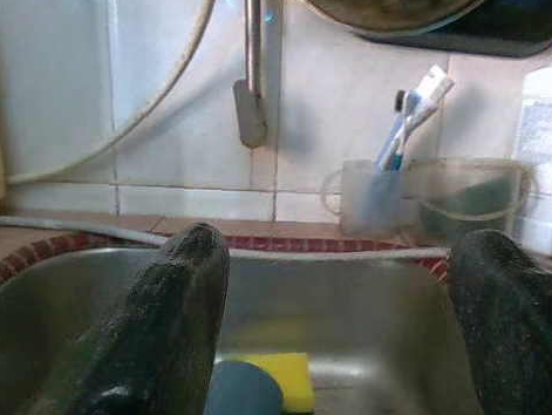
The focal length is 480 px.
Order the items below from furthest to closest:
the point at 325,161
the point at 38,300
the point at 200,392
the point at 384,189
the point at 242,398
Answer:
the point at 325,161
the point at 384,189
the point at 38,300
the point at 242,398
the point at 200,392

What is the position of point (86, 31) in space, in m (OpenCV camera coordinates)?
(-0.209, -0.195, 0.538)

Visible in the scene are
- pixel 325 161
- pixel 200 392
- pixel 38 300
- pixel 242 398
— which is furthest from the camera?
pixel 325 161

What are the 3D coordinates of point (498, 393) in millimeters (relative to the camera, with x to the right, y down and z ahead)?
(37, 31, 77)

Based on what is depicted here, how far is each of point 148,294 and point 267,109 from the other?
0.500m

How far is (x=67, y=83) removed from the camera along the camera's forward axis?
0.551m

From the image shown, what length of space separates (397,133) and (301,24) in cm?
16.6

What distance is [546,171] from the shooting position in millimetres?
479

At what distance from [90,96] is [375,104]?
0.327 metres

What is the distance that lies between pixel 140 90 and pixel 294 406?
383 mm

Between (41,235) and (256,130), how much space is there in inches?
9.72

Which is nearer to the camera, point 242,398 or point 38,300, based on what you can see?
point 242,398

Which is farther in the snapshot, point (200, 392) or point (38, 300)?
point (38, 300)

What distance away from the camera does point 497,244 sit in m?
0.091

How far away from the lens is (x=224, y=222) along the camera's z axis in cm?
57.1

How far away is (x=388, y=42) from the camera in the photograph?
52.8 cm

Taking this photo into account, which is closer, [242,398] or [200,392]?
[200,392]

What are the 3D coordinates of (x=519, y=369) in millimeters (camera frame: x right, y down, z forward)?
(37, 25, 70)

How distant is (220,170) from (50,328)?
24.8 centimetres

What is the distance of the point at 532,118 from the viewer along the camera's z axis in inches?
19.31

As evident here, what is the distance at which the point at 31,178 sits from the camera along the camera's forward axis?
56.6 cm

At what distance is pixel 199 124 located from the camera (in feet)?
1.838

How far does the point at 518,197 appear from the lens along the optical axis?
1.551ft
